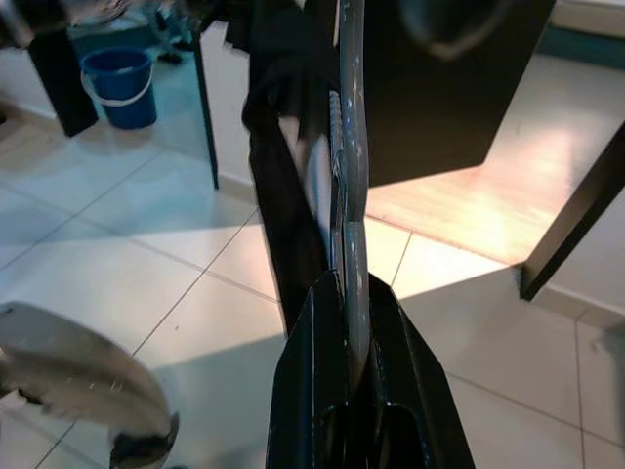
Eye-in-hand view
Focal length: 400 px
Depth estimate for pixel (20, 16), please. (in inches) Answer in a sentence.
The range from the camera to pixel (20, 16) is 11.6 in.
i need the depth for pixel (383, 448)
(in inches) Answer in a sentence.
Pixel (383, 448) is at a depth of 2.8 in.
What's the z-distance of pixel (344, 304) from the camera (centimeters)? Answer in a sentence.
Measured from the camera, pixel (344, 304) is 7.7 cm away.
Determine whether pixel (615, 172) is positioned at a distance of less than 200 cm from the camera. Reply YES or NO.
YES
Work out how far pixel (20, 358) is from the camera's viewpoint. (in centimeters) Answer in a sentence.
Measured from the camera, pixel (20, 358) is 36.5 cm away.
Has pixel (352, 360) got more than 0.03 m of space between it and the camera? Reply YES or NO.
YES
